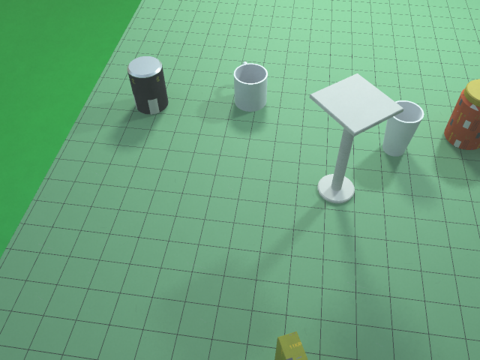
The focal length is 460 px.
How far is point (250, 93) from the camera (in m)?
1.01
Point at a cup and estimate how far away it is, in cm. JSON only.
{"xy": [401, 129], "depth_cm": 88.5}
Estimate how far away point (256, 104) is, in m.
1.03
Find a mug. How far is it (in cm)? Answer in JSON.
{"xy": [250, 92], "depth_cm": 100.5}
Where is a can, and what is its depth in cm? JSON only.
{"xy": [148, 85], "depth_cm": 97.6}
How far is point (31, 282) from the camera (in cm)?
77.7
